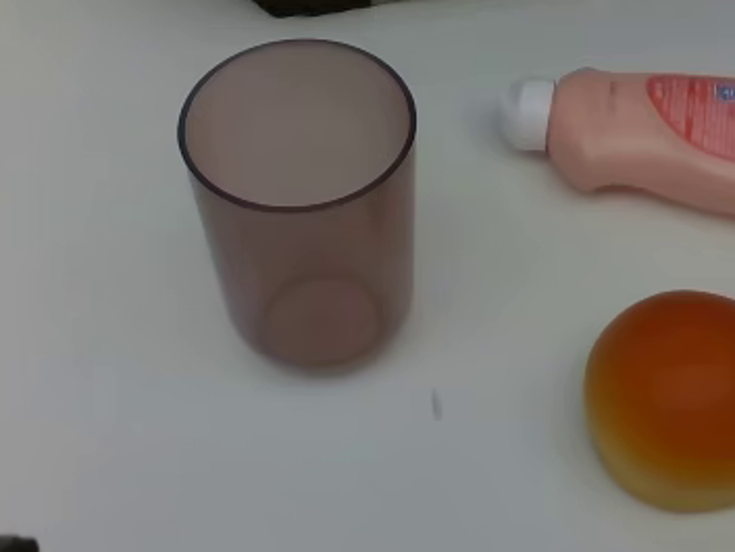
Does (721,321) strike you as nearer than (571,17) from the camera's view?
Yes

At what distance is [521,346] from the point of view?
0.434 meters

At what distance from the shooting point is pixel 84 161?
0.489 meters

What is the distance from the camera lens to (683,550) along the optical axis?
0.389m

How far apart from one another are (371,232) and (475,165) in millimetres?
129

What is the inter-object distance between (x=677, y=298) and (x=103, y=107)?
0.241 meters

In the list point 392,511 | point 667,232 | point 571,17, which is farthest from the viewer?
point 571,17

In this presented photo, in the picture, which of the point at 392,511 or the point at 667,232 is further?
the point at 667,232

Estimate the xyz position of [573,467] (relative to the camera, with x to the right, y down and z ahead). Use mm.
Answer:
(67, 62, 406)

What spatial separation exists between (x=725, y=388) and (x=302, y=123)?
0.494 ft

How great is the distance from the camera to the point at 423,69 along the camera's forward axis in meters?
0.513

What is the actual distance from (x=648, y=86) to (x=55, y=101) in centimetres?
23.2

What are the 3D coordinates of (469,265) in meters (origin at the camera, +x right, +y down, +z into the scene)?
(0.037, -0.004, 0.455)

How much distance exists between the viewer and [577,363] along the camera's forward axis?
1.410 feet

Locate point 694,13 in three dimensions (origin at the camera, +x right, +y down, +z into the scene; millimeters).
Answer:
(138, -111, 528)

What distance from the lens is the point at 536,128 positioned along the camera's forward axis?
46.7cm

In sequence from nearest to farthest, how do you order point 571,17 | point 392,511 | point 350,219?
point 350,219
point 392,511
point 571,17

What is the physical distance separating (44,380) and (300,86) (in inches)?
5.37

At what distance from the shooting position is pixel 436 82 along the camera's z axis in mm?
509

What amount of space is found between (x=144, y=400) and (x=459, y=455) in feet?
0.350

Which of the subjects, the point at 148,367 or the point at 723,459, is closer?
the point at 723,459

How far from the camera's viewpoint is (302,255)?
1.179 ft

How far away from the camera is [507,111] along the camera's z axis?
472 millimetres
